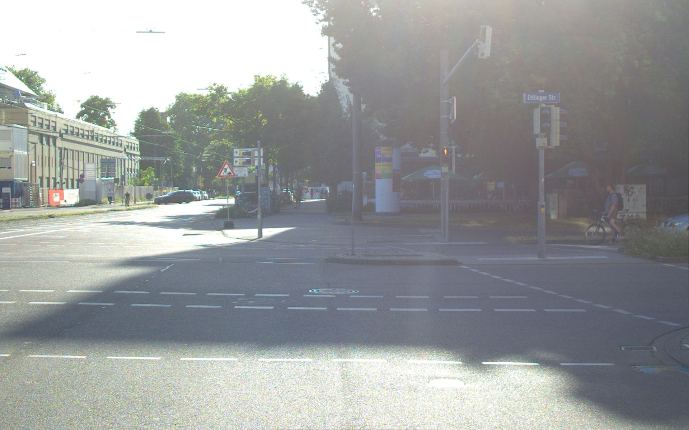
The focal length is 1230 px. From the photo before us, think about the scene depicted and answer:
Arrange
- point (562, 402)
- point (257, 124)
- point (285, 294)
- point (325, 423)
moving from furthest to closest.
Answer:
1. point (257, 124)
2. point (285, 294)
3. point (562, 402)
4. point (325, 423)

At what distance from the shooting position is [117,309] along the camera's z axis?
1613 centimetres

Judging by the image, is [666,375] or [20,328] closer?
[666,375]

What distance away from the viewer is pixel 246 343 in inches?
504

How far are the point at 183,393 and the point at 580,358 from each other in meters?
4.40

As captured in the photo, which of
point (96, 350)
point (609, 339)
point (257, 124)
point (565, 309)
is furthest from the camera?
point (257, 124)

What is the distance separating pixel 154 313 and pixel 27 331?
8.05 ft

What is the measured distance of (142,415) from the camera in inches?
337

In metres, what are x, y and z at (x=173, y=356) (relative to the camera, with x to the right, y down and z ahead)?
(-1.63, 1.39, 11.81)

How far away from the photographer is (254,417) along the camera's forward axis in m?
8.56

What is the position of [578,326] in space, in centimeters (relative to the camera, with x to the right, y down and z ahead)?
(283, 138, 1475)

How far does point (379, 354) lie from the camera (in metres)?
12.0

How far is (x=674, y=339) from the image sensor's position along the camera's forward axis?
13593 mm

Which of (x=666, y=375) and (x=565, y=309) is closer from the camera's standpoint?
(x=666, y=375)

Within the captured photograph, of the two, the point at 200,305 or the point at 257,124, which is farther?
the point at 257,124

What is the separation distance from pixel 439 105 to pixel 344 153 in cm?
2665

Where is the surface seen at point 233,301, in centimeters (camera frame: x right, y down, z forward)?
(-153, 128, 1738)

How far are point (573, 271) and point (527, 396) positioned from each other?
13.3 m

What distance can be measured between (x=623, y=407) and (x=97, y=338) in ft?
19.5

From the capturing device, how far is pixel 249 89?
78408 mm

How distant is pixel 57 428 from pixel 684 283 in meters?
14.2

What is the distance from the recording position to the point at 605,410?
9.12 metres

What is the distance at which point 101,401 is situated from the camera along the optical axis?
9.18 m
